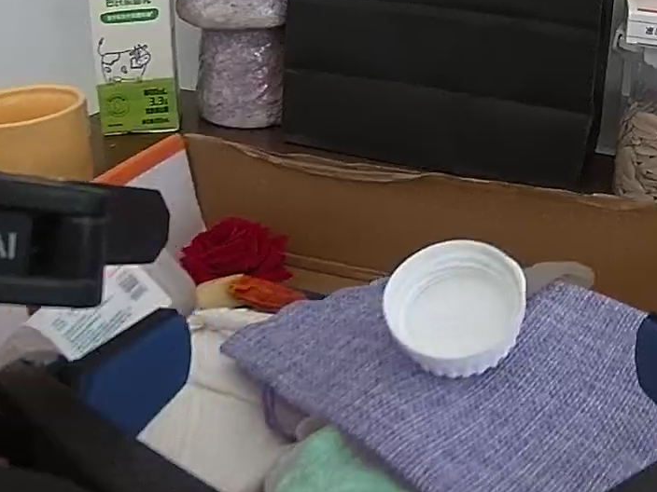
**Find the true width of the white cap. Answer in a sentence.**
A grasp on the white cap requires a jaw opening of about 4.1 centimeters.

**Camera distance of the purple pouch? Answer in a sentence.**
Along the camera's viewing axis, the purple pouch is 17.9 centimeters out.

